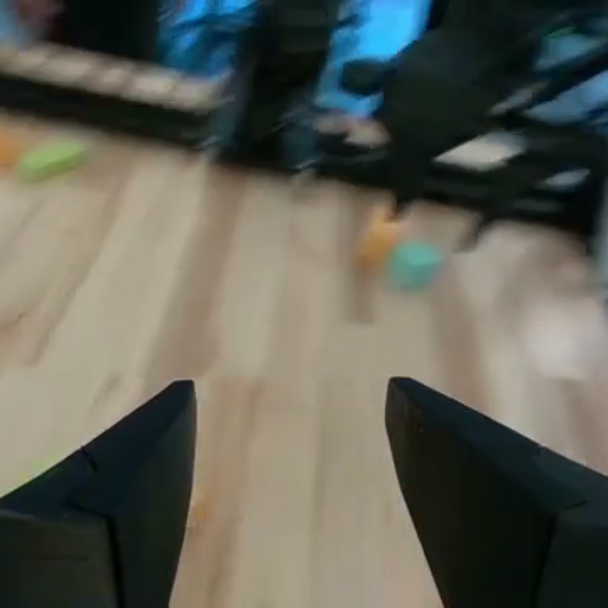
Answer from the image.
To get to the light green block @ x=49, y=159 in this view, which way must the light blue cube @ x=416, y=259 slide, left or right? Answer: left
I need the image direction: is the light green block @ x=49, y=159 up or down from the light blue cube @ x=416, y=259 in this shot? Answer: up
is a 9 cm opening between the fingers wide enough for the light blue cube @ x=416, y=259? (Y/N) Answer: Y
